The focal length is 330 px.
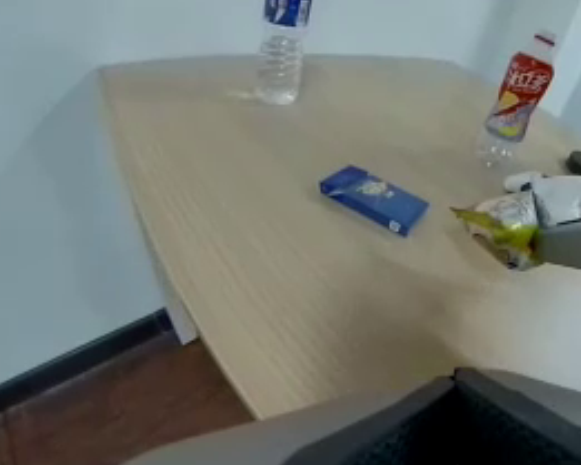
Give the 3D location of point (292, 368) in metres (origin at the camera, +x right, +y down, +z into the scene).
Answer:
(-0.002, 0.084, 0.214)

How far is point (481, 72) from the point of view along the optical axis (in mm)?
1106

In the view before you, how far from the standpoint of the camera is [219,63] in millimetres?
608

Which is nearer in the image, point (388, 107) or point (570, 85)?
point (388, 107)

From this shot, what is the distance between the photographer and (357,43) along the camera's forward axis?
770mm

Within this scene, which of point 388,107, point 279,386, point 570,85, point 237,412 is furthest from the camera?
point 570,85

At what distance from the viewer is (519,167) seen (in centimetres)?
43.6

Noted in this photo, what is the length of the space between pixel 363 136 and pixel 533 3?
3.680 feet

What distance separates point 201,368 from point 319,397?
0.862 meters

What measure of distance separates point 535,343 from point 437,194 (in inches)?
8.09

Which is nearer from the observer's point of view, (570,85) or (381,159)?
(381,159)

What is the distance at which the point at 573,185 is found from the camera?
0.967 feet

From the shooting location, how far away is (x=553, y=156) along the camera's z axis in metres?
0.487

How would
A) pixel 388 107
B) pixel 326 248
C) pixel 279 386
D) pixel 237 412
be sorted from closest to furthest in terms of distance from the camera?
pixel 279 386 → pixel 326 248 → pixel 388 107 → pixel 237 412

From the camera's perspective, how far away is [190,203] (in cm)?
32.4

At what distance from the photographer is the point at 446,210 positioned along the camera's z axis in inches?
13.37

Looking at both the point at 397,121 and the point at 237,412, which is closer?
the point at 397,121

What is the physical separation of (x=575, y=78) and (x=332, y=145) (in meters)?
1.551

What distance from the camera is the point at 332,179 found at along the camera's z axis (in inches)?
13.69

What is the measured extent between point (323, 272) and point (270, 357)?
0.081 meters

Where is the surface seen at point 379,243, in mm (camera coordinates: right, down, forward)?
(78, 11, 297)

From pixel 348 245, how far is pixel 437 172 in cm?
19.3

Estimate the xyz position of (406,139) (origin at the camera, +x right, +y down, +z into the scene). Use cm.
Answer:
(16.1, -13.8, 46.0)
